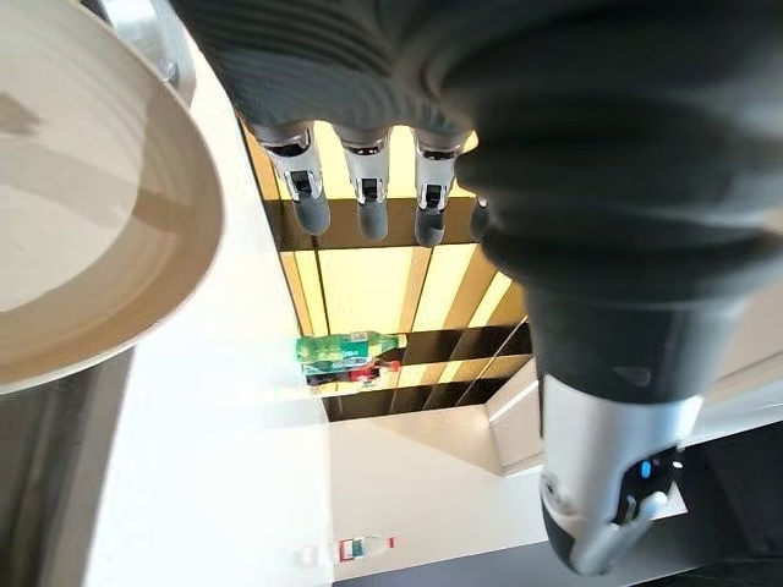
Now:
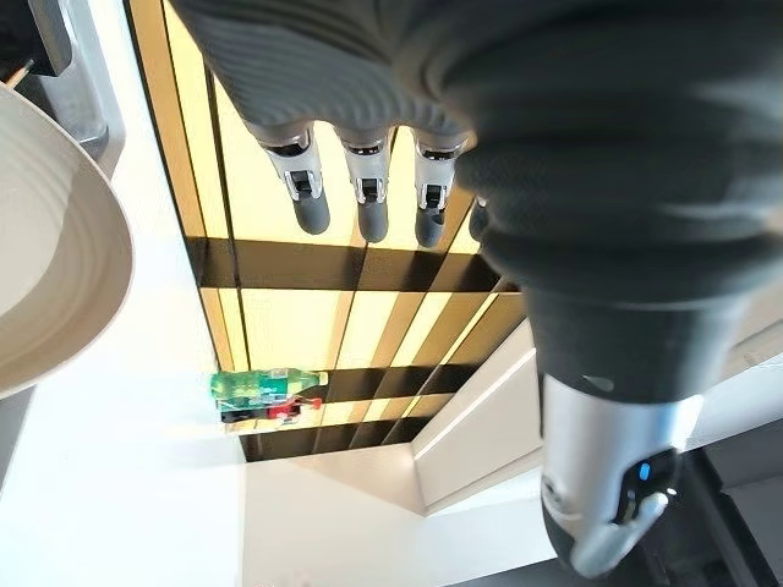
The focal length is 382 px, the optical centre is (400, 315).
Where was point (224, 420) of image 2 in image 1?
[309, 383]
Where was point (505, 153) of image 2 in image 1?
on the gripper
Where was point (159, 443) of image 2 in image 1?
[255, 405]
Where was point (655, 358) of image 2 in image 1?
on the gripper
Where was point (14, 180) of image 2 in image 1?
[85, 113]
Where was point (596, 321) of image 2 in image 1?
on the gripper
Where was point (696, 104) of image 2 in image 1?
on the gripper
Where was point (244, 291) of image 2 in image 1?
[321, 253]
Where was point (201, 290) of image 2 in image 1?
[280, 253]
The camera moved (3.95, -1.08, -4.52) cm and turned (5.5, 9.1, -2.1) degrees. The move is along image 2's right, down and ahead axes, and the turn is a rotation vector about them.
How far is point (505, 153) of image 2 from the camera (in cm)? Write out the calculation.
In image 1: it moves with the camera, so can't triangulate
Depth by eye ≈ 6.0 cm
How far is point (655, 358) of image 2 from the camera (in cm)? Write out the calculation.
In image 1: it moves with the camera, so can't triangulate
Depth by eye ≈ 6.3 cm
